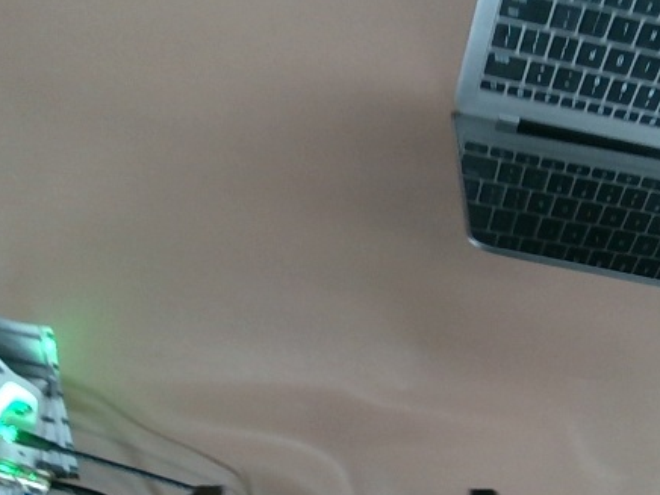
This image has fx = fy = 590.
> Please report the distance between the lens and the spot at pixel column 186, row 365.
About 563mm.
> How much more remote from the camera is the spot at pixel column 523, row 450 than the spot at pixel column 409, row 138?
About 138mm.
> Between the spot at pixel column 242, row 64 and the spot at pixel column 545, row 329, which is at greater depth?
The spot at pixel column 545, row 329.
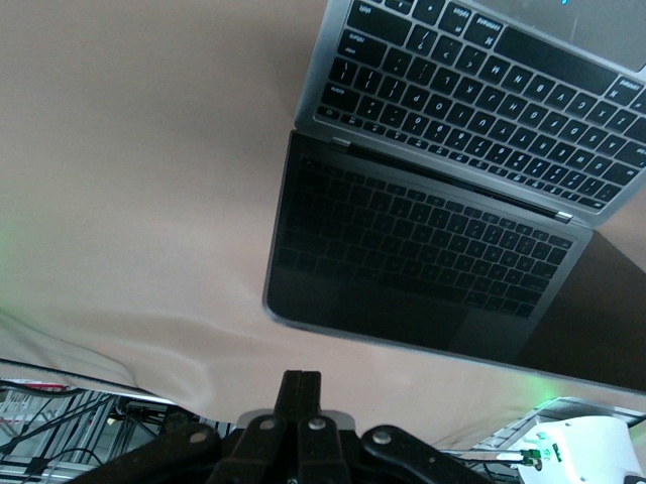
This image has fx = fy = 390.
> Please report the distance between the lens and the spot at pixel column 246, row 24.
About 260mm.
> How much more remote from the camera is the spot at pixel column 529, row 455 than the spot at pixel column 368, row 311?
About 457mm.
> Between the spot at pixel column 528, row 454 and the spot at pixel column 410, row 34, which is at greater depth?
The spot at pixel column 528, row 454.
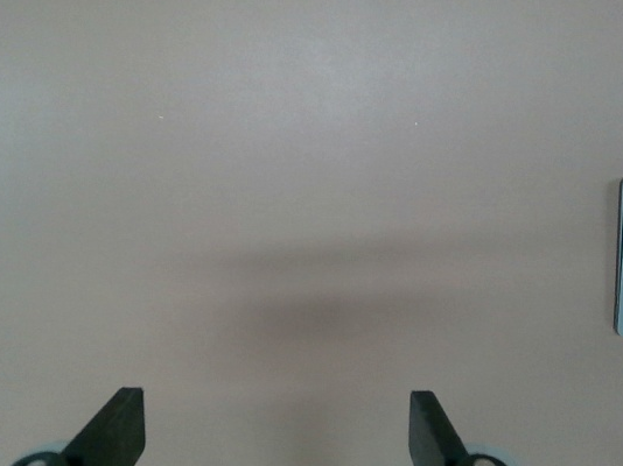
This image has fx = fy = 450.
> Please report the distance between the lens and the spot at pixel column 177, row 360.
About 647mm.
